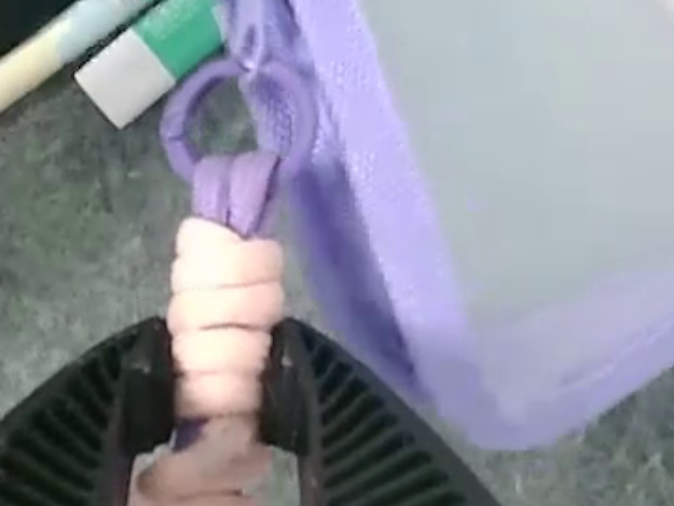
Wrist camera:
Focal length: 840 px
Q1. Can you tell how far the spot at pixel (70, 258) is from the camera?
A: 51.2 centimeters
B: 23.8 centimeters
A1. B

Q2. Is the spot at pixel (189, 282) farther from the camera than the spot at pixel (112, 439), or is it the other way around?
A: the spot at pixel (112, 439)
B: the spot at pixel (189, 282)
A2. B

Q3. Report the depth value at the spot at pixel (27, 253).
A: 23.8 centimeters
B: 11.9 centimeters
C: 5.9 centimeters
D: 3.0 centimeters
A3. A

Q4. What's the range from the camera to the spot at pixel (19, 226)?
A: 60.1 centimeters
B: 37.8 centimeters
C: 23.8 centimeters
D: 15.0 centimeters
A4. C

